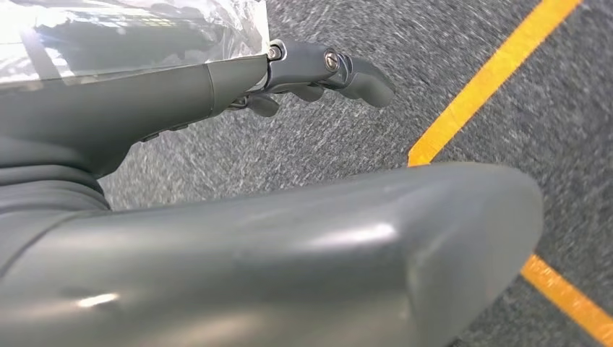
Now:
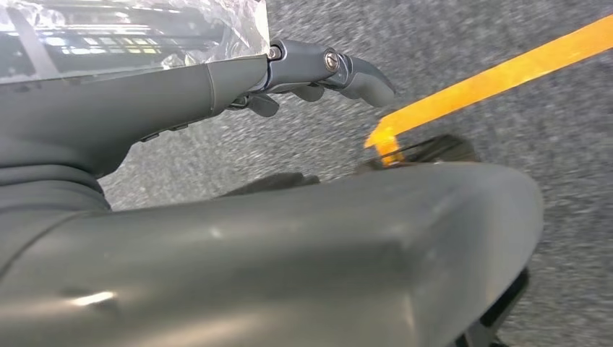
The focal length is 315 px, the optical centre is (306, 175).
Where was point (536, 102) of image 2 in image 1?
[464, 143]
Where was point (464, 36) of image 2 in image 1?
[401, 86]
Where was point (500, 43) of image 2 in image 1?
[431, 93]
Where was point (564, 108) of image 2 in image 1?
[486, 148]
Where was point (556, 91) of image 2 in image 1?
[479, 134]
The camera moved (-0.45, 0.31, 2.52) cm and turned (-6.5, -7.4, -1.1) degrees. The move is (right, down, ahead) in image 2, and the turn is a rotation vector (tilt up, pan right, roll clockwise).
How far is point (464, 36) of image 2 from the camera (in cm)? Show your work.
Same point in image 1: (401, 86)
Lens distortion: small
With the camera's turn undone = (401, 86) rotated by (6.5, 7.4, 1.1) degrees = (455, 43)
Parallax in x = 455 - 464 = -9 px, too small to triangulate
Depth by eye ≈ 50.1 cm
